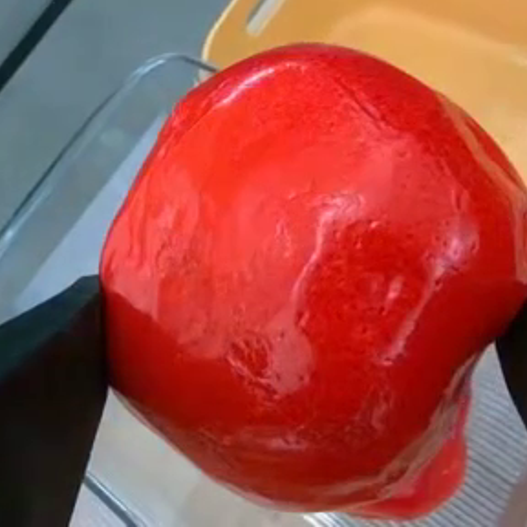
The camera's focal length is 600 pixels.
[INFO] the red tomato grasp width: 6.2 cm
[INFO] depth to the red tomato: 8.2 cm
